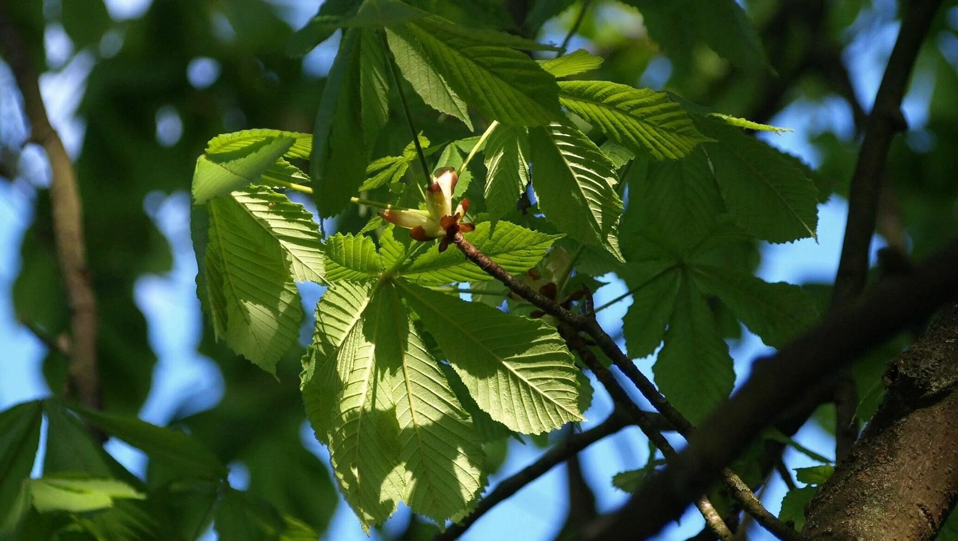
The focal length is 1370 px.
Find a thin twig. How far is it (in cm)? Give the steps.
Position in the image: (537, 470)
Opposite edges: (435, 539), (623, 413)
Apparent span = sqrt((623 - 435)**2 + (539 - 413)**2) = 226 px
Physical span ~ 12.0 cm
Depth = focal length * physical span / apparent span = 1370 * 12.0 / 226 = 72.7 cm
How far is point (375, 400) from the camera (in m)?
0.570
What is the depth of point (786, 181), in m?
0.613
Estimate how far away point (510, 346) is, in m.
0.572
